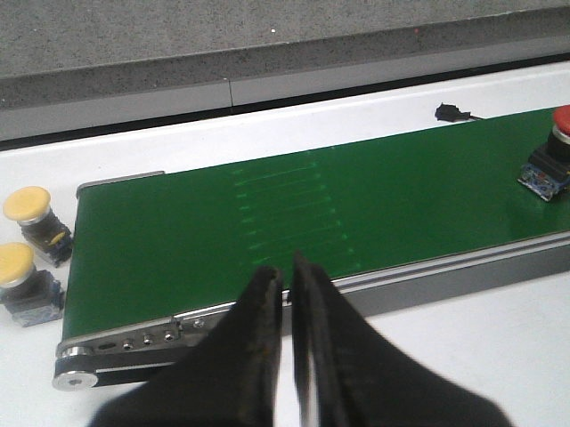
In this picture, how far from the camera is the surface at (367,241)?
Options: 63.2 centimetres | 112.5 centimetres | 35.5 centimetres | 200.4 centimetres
35.5 centimetres

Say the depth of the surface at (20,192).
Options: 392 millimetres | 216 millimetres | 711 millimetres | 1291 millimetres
392 millimetres

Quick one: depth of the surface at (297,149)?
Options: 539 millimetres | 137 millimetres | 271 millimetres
539 millimetres

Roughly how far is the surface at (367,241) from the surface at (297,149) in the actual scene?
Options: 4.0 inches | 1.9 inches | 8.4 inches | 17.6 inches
8.4 inches

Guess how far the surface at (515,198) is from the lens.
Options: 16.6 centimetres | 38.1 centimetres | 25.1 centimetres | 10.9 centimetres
38.1 centimetres

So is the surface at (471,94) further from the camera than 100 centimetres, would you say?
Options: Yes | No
No

